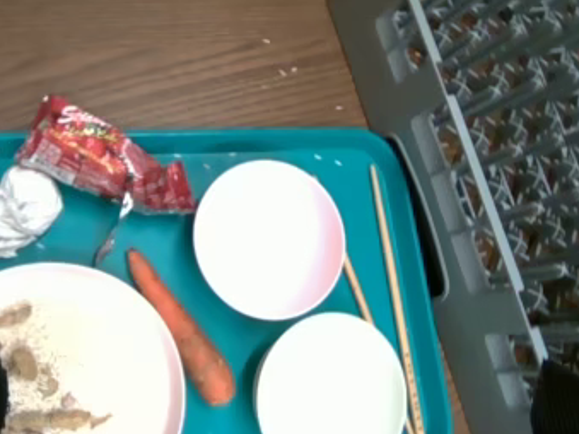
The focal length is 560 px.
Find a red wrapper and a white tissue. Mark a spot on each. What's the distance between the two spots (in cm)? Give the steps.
Red wrapper: pixel (77, 149), depth ≈ 40.1 cm
White tissue: pixel (9, 212), depth ≈ 37.3 cm
Offset across the image ≈ 5.7 cm
Depth offset = 40.1 − 37.3 = 2.8 cm
Total distance = √(offset across the image² + depth offset²) = √(5.7² + 2.8²) = 6.4 cm
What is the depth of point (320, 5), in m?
0.552
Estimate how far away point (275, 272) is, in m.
0.448
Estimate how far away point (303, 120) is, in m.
0.510
